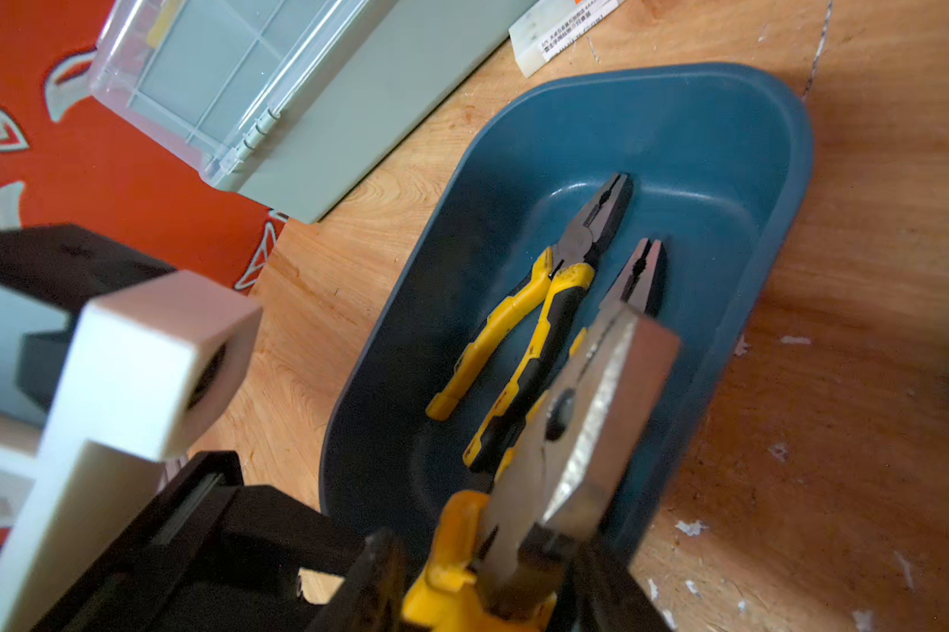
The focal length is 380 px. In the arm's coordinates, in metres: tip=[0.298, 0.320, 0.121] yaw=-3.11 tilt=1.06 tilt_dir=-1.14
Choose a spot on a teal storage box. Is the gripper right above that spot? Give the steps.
Teal storage box: pixel (689, 129)
Where the gripper would land: (622, 547)
Gap right in the image ~ 0.070 m
Gap up in the image ~ 0.159 m
Image right, in the arm's axes = (cos(yaw), sin(yaw)) = (cos(-3.11), sin(-3.11)) = (-1.000, -0.032)
Image up, in the arm's axes = (-sin(yaw), cos(yaw)) = (0.032, -1.000)
Move = gap right * image right + gap up * image up = 0.070 * (-1.000, -0.032) + 0.159 * (0.032, -1.000) = (-0.065, -0.161) m
Goal = tip + move = (0.298, 0.320) + (-0.065, -0.161) = (0.233, 0.159) m
Distance to move = sqrt((-0.065)**2 + (-0.161)**2) = 0.174 m
Lined up (within 0.02 m)? 0.174 >= 0.02, so no
